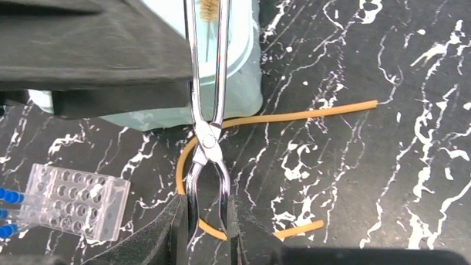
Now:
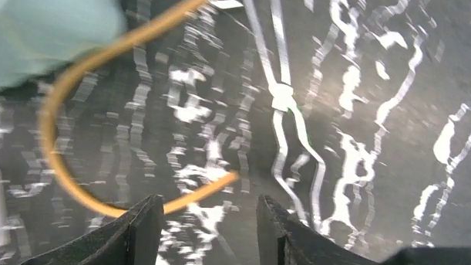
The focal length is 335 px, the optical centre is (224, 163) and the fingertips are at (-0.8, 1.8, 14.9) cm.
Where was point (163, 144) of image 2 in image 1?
[269, 193]
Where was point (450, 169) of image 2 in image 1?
out of view
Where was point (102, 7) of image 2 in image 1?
[257, 94]
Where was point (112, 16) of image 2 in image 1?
[260, 101]
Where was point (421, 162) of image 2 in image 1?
out of view
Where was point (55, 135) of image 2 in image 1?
[187, 169]
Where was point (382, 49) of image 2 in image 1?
[450, 158]
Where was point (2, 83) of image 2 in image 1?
[161, 125]
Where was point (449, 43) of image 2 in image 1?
out of view
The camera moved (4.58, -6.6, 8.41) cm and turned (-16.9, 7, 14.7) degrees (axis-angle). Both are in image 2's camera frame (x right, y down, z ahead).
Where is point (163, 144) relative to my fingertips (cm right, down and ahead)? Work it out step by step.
In image 1: (269, 193)
Lens distortion: small
Without the rotation = (269, 193) rotated by (16.9, -7, -14.7) degrees = (222, 87)
Parallax in x = 222 - 163 = 59 px
Pixels from centre = 222 - 224 = -2 px
Depth = (focal length · move right - pixels from centre · move ahead) / parallax = (335 · 4.58 - (-2) · 8.41) / 59 = (1534.3 - (-16.82)) / 59 = 1551.12 / 59 = 26.3 cm
Right of the camera = (x - centre x) · depth / focal length = (163 - 224) · 26.3 / 335 = -4.8 cm
Down from the camera = (y - centre y) · depth / focal length = (144 - 163) · 26.3 / 335 = -1.5 cm
From the fingertips = (right, down, depth) - fingertips = (-4.8, -1.5, 26.3) - (-0.8, 1.8, 14.9) = (-4.0, -3.3, 11.4) cm
Between the fingers? no
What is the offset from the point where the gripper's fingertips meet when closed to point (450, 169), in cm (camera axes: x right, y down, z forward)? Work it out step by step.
In image 1: out of view, so can't triangulate
Depth by eye ≈ 22.2 cm
Right of the camera = (x - centre x) · depth / focal length = (450 - 224) · 22.2 / 335 = 15.0 cm
Down from the camera = (y - centre y) · depth / focal length = (169 - 163) · 22.2 / 335 = 0.4 cm
From the fingertips = (right, down, depth) - fingertips = (15.0, 0.4, 22.2) - (-0.8, 1.8, 14.9) = (15.8, -1.4, 7.3) cm
Between the fingers? no
